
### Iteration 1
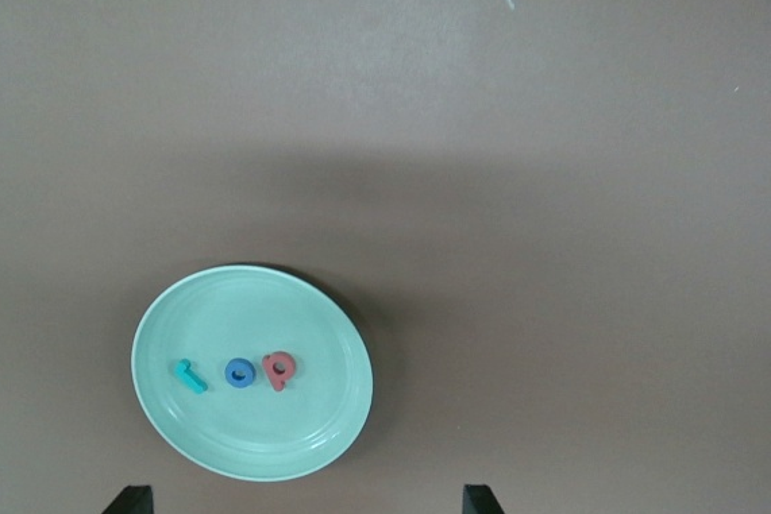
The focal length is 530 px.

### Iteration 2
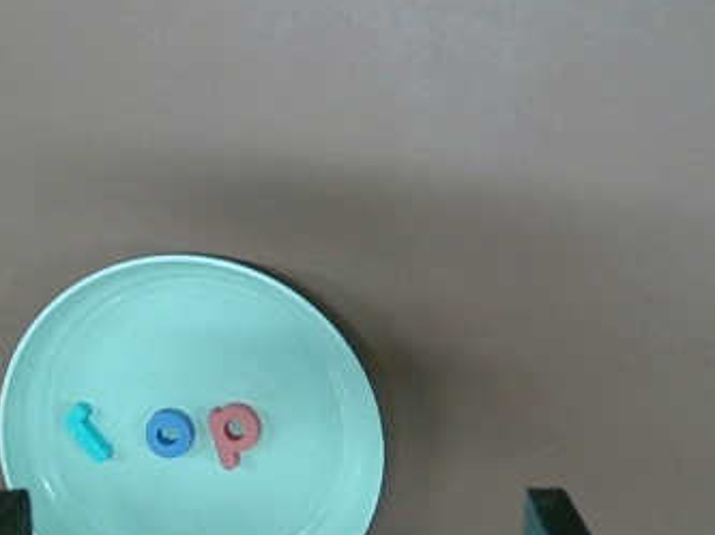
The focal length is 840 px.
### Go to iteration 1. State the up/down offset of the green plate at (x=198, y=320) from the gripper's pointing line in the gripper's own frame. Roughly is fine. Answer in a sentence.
According to the wrist camera, the green plate at (x=198, y=320) sits relative to the claw's center line at 2 centimetres up.

